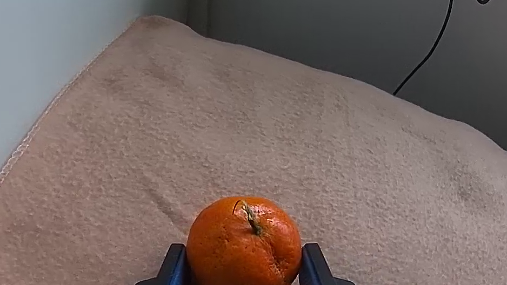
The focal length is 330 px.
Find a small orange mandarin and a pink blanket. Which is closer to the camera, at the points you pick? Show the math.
Small orange mandarin: at (245, 251), depth: about 10.0 cm
Pink blanket: at (306, 133), depth: about 18.2 cm
Depths: 10.0 < 18.2
Closer to the camera: small orange mandarin
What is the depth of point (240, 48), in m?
0.223
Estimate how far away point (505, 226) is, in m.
0.171
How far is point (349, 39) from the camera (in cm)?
33.4
